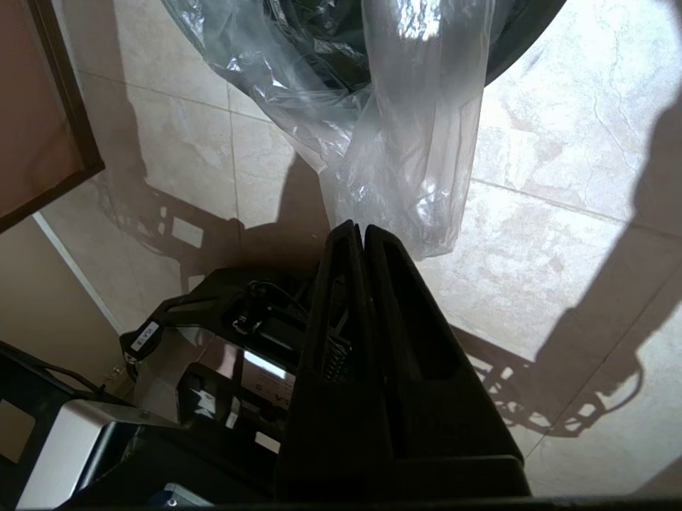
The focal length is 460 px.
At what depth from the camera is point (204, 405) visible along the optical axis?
81.8 cm

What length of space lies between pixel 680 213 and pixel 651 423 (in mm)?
370

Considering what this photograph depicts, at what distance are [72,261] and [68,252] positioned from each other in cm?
3.1

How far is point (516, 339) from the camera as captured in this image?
707 millimetres

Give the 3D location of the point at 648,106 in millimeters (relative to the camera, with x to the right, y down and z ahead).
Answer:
(306, -148, 461)

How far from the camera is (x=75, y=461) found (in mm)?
480

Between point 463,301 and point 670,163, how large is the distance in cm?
31.9

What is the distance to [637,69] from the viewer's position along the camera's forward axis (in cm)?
44.7

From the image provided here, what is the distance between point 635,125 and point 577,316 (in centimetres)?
27.4

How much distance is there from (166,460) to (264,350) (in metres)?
0.158

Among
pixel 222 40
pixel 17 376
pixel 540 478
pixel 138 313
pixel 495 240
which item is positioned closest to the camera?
pixel 222 40

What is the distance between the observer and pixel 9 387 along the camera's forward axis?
507 mm

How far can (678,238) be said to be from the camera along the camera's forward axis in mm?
524

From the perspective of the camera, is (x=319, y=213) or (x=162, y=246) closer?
(x=319, y=213)

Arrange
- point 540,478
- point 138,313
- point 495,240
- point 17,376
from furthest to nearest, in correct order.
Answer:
1. point 138,313
2. point 540,478
3. point 495,240
4. point 17,376

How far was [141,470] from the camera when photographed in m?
0.439

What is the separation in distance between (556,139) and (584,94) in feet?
0.176

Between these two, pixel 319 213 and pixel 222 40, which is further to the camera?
pixel 319 213

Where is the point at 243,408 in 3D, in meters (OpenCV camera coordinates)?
(-0.149, 0.232, 0.691)

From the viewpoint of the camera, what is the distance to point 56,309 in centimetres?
116.4

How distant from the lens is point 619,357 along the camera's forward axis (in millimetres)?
651

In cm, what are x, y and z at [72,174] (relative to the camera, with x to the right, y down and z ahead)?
(-48.5, -14.5, 81.4)

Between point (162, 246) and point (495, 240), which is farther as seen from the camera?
point (162, 246)
